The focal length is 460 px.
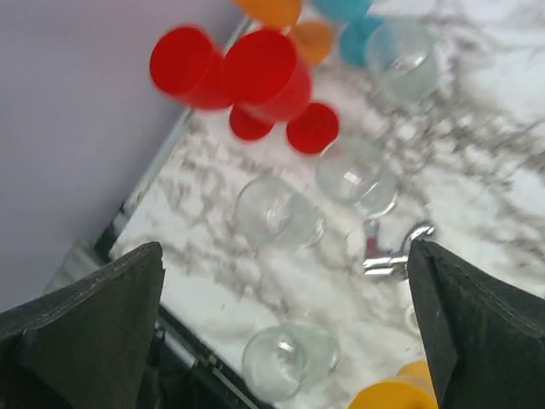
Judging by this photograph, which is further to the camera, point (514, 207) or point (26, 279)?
point (26, 279)

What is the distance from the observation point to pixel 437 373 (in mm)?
122

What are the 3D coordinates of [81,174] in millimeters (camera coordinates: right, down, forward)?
(-268, -42, 661)

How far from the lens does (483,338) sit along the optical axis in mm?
88

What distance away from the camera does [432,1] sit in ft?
1.835

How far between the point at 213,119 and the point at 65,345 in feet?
1.956

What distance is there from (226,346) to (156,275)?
0.462m

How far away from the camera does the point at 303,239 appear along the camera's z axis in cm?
56.5

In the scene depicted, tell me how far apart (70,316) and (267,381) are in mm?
492

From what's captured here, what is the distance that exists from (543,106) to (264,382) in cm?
45.1

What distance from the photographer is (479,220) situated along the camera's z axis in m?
0.482

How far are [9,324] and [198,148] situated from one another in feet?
1.941

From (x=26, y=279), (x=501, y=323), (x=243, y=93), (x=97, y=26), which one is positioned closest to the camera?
(x=501, y=323)

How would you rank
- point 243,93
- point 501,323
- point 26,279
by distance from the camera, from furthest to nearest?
point 26,279 → point 243,93 → point 501,323

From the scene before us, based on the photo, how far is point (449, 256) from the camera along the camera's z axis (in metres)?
0.123

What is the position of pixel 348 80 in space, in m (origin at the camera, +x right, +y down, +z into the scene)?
(0.099, -0.162, 0.587)

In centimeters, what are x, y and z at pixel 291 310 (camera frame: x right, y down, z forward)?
(2.3, 12.8, 55.4)

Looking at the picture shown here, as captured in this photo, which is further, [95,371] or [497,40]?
[497,40]

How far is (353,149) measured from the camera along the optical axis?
1.839ft

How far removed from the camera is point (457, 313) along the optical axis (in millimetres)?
103

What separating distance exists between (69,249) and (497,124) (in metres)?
0.629

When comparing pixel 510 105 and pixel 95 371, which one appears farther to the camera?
pixel 510 105

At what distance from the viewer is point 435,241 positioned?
1.634 ft
